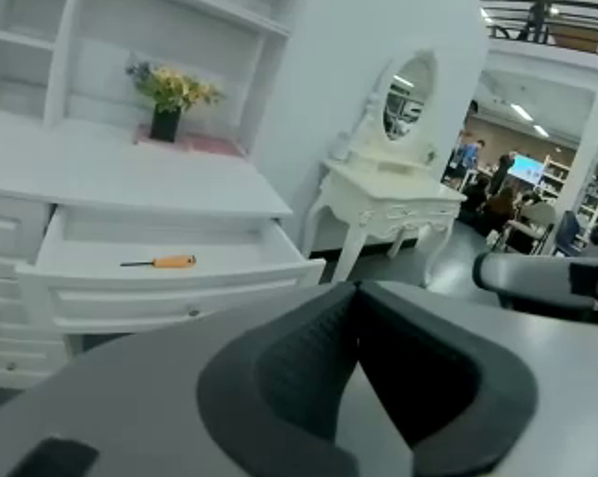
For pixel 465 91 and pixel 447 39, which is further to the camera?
pixel 465 91

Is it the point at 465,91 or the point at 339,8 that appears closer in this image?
the point at 339,8

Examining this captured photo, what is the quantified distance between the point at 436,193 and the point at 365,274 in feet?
2.595

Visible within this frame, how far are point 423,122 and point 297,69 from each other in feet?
3.533

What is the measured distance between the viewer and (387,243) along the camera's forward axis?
7.805ft

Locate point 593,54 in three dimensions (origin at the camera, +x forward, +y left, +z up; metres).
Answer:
(1.824, -3.812, 2.121)

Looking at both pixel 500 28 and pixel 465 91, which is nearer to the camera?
pixel 465 91

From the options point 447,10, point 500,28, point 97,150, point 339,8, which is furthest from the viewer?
point 500,28

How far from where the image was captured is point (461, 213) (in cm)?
359.4

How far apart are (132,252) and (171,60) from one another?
743 mm

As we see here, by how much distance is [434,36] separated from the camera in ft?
4.426

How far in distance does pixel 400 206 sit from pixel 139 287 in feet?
3.954

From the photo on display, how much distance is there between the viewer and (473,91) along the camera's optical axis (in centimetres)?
186.9

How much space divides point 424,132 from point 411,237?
1116 mm

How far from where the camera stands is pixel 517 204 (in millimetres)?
3174

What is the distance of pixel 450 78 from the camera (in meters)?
1.652

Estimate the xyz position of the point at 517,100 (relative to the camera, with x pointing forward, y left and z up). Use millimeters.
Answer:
(3671, -3987, 2320)

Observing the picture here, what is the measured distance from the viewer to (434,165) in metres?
2.040

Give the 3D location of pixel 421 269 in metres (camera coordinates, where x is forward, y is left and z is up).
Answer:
(2.314, -1.028, -0.301)

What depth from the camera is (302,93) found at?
1.213 m

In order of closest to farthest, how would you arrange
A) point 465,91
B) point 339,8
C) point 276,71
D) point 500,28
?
1. point 276,71
2. point 339,8
3. point 465,91
4. point 500,28

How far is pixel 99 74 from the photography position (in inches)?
32.65

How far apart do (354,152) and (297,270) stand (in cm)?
101.6
